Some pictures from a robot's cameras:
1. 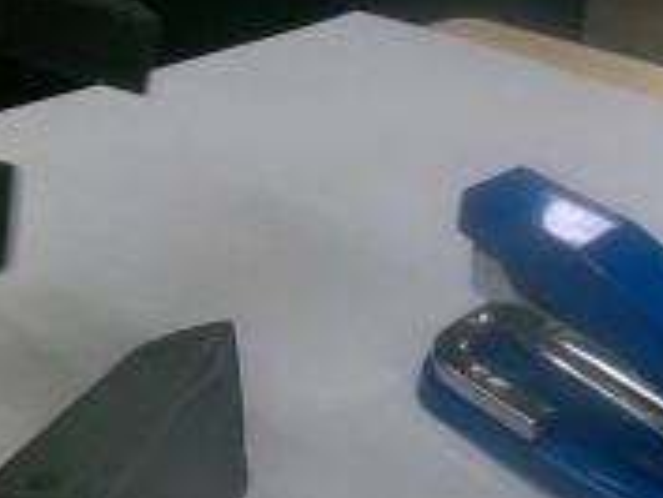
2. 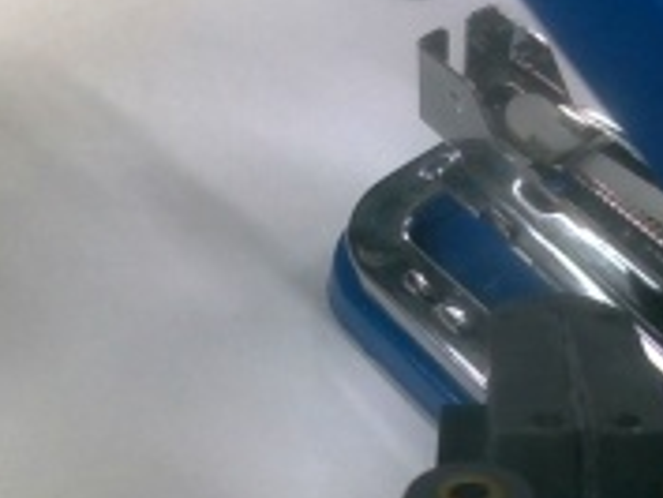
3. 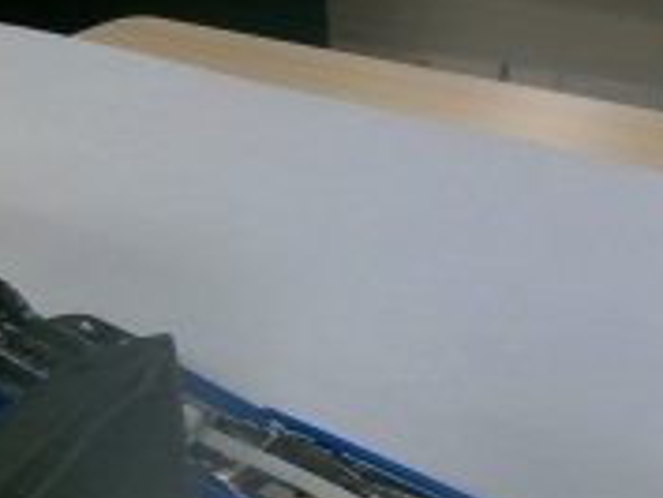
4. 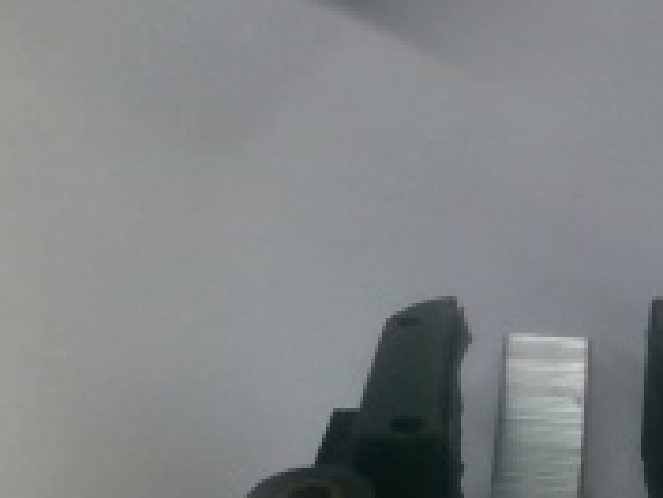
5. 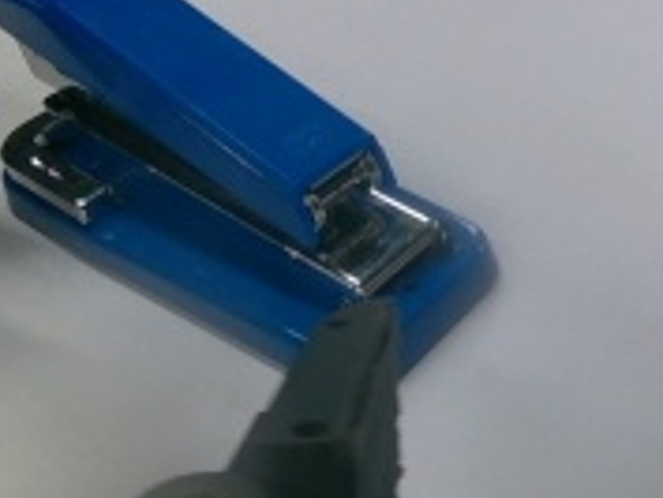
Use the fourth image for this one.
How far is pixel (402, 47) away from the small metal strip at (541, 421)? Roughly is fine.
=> 7 centimeters
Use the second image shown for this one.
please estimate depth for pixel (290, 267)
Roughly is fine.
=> I'd estimate 15 centimeters.
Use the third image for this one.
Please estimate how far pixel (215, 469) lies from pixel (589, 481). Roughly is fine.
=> Around 9 centimeters, point to point.
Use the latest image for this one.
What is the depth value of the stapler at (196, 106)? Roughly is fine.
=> 17 centimeters or so.
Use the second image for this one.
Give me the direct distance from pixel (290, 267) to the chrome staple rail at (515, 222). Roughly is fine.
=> I'd say 5 centimeters.
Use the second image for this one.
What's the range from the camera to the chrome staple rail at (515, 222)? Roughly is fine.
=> 11 centimeters from the camera.
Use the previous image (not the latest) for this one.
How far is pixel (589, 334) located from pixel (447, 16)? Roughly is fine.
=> Straight line: 6 centimeters.
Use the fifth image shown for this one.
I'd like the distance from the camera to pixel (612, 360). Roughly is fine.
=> The depth is 15 centimeters.
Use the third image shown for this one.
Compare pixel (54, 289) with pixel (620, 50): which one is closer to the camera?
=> The closer one is pixel (54, 289).
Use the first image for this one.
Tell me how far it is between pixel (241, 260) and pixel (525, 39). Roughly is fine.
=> That's roughly 35 centimeters.
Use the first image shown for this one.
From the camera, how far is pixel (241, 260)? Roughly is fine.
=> Roughly 31 centimeters from the viewpoint.
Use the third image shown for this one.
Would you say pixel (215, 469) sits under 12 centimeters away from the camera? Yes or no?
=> no
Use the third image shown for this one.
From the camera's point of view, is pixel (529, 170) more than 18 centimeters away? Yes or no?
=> yes
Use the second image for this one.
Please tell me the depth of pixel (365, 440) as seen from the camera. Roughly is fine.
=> 12 centimeters or so.
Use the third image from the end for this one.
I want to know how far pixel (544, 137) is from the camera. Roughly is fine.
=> Depth: 40 centimeters.
